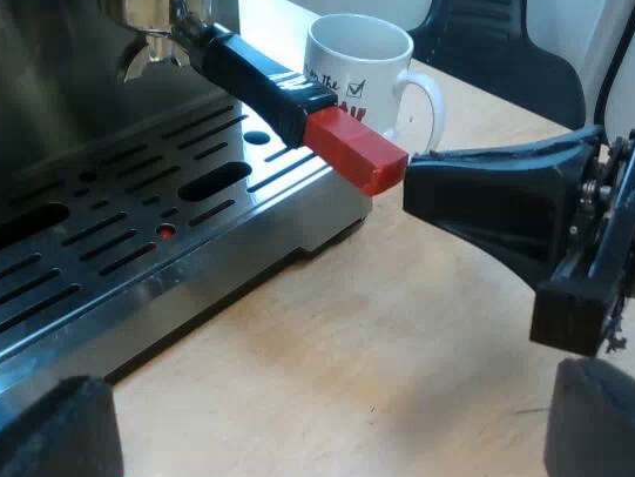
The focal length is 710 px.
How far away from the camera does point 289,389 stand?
0.397 m

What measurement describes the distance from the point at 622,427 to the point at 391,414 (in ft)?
1.012

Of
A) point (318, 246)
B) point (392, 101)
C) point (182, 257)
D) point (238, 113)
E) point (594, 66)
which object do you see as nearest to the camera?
point (182, 257)

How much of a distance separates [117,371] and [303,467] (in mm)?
115

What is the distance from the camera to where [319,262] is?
1.586 ft

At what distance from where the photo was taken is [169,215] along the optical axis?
0.416 m

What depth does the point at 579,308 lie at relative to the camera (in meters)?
0.199

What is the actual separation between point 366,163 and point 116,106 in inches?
8.76

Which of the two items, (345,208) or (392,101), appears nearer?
(345,208)

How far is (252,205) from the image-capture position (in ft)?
1.402

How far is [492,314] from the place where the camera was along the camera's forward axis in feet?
1.532

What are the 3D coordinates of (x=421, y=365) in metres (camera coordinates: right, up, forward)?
(0.062, -0.076, 0.424)

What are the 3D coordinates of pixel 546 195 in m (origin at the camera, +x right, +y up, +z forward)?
(0.080, 0.015, 0.253)

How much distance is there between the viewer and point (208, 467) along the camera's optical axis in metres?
0.353

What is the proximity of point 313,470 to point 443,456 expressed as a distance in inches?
2.78

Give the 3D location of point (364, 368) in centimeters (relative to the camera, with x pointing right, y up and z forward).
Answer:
(2.8, -7.6, 41.6)

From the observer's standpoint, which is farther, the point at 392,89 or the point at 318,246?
the point at 392,89

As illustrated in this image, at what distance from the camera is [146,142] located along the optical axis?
1.526 ft

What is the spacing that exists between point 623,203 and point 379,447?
202mm

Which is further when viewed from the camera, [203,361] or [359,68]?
[359,68]

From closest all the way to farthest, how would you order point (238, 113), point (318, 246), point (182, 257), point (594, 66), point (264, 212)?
1. point (182, 257)
2. point (264, 212)
3. point (318, 246)
4. point (238, 113)
5. point (594, 66)

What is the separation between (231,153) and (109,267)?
5.09 inches

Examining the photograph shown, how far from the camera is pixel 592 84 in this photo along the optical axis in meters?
1.387
